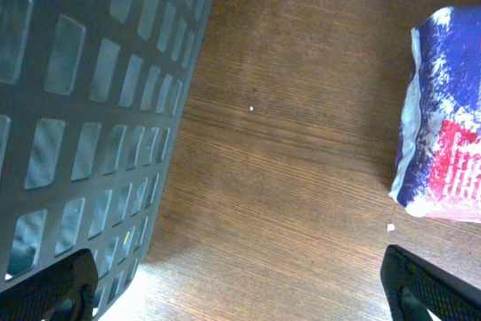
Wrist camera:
1. Lining up with the grey basket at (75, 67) — what's the left/right and up/down move for the gripper, in centimetres?
6.4 centimeters left, 5.6 centimeters up
2. remaining TCP advance to the grey basket, in centimetres?
~4.6 centimeters
